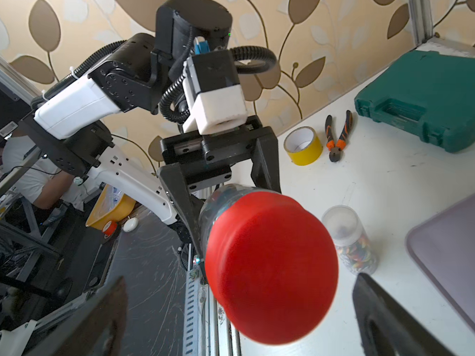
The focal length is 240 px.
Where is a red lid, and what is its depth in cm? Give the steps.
Location: (270, 274)
Endpoints: (223, 307), (323, 225)
Size in pixels = sqrt((323 - 223)**2 + (307 - 225)**2) = 129 px
Real size ~ 5.6 cm
Distance = focal length * real size / size in pixels = 240 * 5.6 / 129 = 10.4 cm
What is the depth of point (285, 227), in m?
0.108
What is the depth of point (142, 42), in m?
0.306
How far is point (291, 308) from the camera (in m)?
0.106
